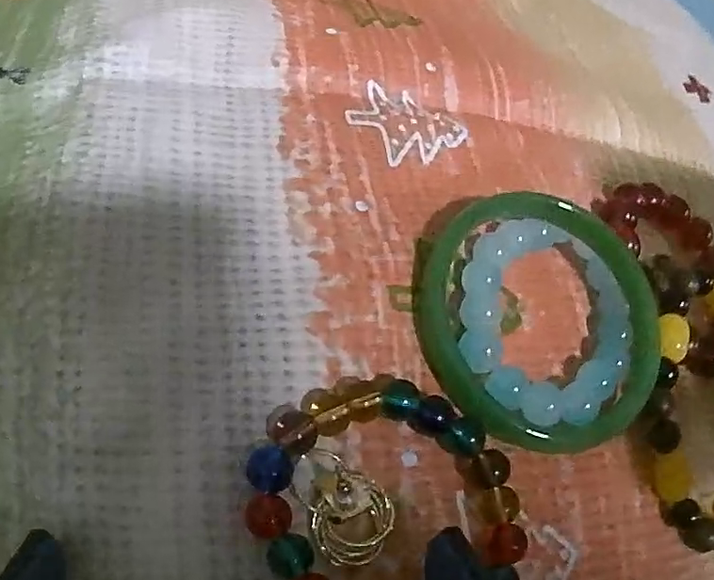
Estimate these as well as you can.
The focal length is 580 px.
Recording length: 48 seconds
Question: Guess how far the spot at pixel (501, 475) is from the lens. Answer in a sentence.
Answer: The spot at pixel (501, 475) sits 13.1cm from the camera.

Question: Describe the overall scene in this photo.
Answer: Several bracelets and a piece of gold-toned jewelry lie on a patterned fabric with white, orange and green areas. The bracelets include a smooth green bangle, a pale blue beaded one and others with multicolored or dark beads. Two dark gripper tips show at the bottom edge.

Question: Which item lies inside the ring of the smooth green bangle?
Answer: A pale blue beaded bracelet

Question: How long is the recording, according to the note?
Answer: The recording is 48 seconds long.

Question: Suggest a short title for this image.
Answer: Colorful bracelets on patterned fabric

